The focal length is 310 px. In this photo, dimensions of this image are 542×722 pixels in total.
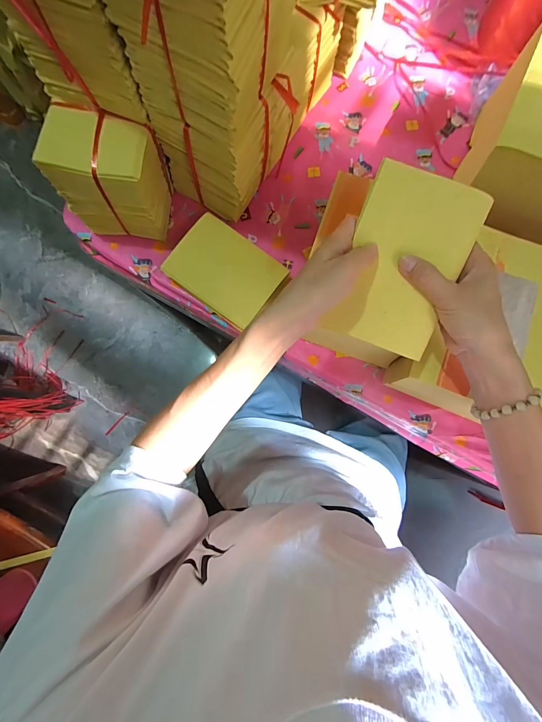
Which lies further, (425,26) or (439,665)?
(425,26)

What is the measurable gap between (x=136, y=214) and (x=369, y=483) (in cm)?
58.7

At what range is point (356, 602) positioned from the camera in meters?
0.204

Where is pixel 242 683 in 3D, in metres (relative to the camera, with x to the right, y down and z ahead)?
(-0.015, 0.166, 0.158)

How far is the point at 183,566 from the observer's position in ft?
0.827

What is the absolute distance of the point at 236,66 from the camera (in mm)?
275

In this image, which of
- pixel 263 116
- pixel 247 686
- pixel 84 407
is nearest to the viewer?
pixel 247 686

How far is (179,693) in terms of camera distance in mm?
158

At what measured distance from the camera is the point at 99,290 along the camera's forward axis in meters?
1.242

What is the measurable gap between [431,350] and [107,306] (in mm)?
1221

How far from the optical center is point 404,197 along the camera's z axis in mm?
275

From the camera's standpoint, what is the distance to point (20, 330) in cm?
120.4

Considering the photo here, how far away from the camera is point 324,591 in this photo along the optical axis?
20.9 cm

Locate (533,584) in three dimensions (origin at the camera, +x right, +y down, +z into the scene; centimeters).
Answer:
(22.6, 19.3, 26.6)

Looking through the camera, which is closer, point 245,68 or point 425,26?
point 245,68

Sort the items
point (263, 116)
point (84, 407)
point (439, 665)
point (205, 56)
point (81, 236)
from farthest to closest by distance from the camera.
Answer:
point (84, 407) > point (81, 236) > point (263, 116) > point (205, 56) > point (439, 665)

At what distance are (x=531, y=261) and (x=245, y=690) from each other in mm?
509

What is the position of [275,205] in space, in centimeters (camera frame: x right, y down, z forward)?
(0.7, -26.0, 51.3)

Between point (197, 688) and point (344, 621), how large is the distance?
0.089 metres

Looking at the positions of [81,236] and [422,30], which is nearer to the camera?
[81,236]

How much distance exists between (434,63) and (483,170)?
1.083 feet

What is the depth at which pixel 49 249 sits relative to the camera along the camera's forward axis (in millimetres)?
1262

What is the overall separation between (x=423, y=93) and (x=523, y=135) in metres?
0.265
